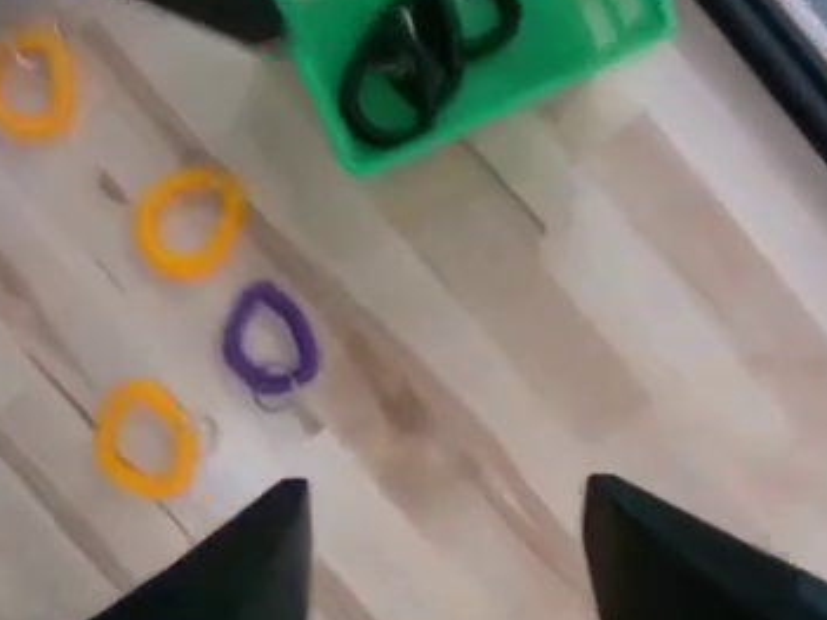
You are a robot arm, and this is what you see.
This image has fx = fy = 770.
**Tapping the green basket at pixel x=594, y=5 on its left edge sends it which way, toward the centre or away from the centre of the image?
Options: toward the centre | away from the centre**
away from the centre

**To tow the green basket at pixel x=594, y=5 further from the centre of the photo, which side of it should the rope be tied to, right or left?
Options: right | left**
right

